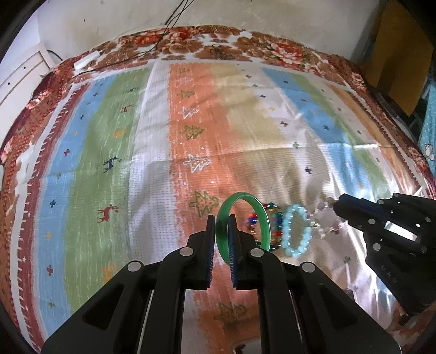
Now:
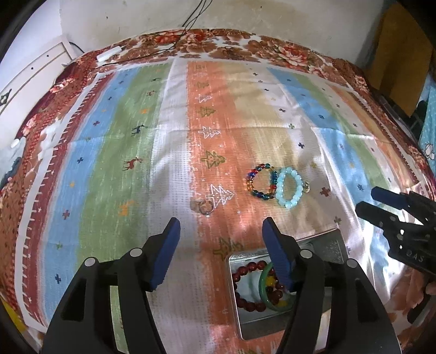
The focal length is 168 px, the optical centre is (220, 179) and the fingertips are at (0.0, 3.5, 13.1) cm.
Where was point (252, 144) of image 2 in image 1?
[252, 176]
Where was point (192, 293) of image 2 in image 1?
out of view
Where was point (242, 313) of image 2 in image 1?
out of view
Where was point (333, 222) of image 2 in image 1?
[343, 263]
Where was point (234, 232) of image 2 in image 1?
[236, 295]
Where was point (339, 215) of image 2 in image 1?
[349, 254]
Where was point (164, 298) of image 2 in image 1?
out of view
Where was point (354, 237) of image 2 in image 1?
[362, 274]
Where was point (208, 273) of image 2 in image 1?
[211, 337]
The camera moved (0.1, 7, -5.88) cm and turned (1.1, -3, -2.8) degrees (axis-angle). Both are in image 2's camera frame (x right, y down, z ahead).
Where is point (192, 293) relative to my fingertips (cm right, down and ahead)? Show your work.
Same point in image 1: out of view, so can't triangulate
Estimated depth ≈ 16.7 cm
Right of the camera ≈ -3.5 cm
Down from the camera ≈ 13.8 cm
From the fingertips = (right, down, depth) − fingertips = (-3.5, 13.8, 16.7) − (0.0, 3.5, 13.1) = (-3.5, 10.3, 3.6) cm
If I closed now, would that point be between the fingertips? no
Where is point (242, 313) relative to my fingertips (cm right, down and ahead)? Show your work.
Same point in image 1: out of view, so can't triangulate
Estimated depth ≈ 15.6 cm
Right of the camera ≈ 2.6 cm
Down from the camera ≈ 16.4 cm
From the fingertips = (right, down, depth) − fingertips = (2.6, 16.4, 15.6) − (0.0, 3.5, 13.1) = (2.6, 12.9, 2.5) cm
If I closed now, would that point be between the fingertips? no
